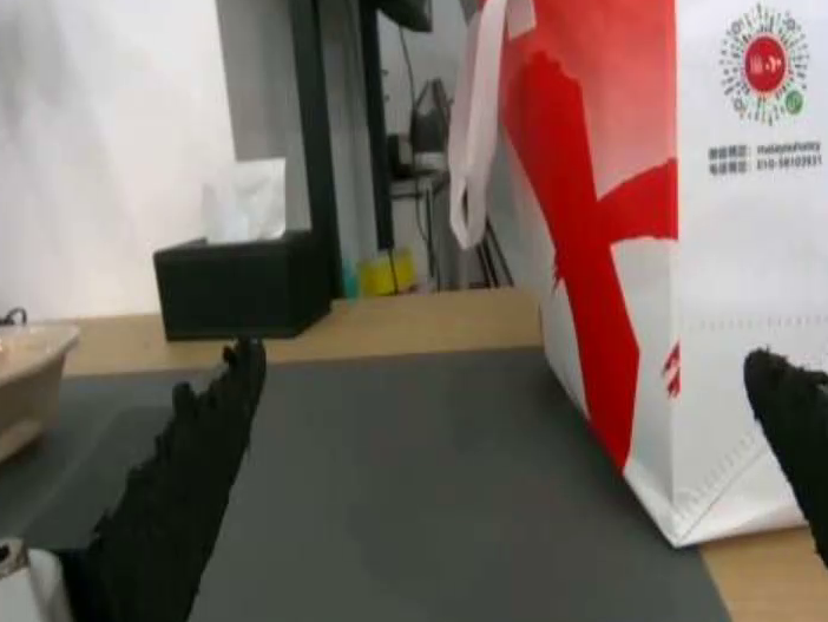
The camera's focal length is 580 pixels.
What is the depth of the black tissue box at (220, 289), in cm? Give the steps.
Physical size ~ 22.5 cm
Opposite edges: (159, 294), (327, 281)
Size in the image = sqrt((327 - 159)**2 + (294 - 281)**2) = 169 px
Distance = focal length * physical size / size in the image = 580 * 22.5 / 169 = 77.2 cm
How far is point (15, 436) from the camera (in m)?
0.487
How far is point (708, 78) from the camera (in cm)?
29.0
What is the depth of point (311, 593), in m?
0.338
